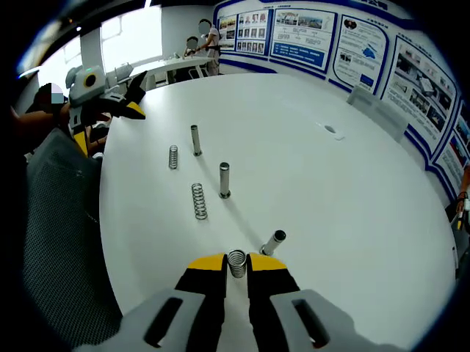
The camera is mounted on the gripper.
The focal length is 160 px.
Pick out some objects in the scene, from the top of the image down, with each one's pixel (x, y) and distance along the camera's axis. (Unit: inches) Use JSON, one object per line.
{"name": "white table", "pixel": [157, 67], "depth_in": 57.0}
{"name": "white plastic object", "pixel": [337, 134], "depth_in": 15.0}
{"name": "metal pin", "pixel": [197, 152], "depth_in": 10.6}
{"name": "white table", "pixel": [214, 165], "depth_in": 10.3}
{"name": "metal pin", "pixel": [225, 192], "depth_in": 8.4}
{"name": "metal pin", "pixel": [267, 249], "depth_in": 6.3}

